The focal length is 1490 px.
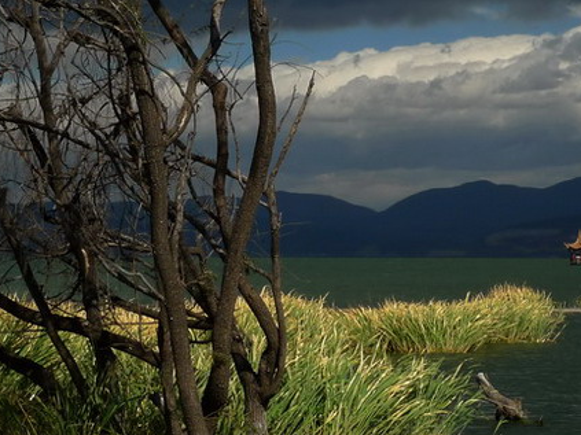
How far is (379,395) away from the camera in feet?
70.0

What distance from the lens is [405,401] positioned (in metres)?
22.1

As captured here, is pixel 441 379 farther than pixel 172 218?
Yes

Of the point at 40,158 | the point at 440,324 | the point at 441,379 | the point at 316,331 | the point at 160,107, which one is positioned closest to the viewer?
the point at 160,107

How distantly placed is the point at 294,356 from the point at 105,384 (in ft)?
9.02

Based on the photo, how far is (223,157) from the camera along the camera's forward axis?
1751 cm

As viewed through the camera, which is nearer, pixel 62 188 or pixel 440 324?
pixel 62 188

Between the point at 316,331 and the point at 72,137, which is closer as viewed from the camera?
the point at 72,137

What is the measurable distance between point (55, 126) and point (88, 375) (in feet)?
17.9

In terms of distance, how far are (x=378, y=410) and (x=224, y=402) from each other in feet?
16.1

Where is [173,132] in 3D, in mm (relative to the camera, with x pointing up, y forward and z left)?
(863, 15125, 1179)

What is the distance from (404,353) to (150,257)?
71.5 ft

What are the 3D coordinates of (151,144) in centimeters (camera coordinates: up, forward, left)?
(71, 1457, 135)

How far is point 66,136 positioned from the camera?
16085 mm

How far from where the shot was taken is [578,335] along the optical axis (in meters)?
51.0

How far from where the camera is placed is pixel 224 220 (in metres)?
17.3

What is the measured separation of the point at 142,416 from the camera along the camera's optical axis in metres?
20.7

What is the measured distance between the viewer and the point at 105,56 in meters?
16.5

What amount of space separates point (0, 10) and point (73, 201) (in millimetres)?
2531

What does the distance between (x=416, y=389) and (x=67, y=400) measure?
17.0 feet

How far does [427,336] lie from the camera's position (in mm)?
41475

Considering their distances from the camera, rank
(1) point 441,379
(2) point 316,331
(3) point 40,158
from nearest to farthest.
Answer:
(3) point 40,158, (1) point 441,379, (2) point 316,331

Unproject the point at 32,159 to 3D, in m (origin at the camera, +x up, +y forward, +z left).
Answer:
(0.69, 17.75, 3.04)
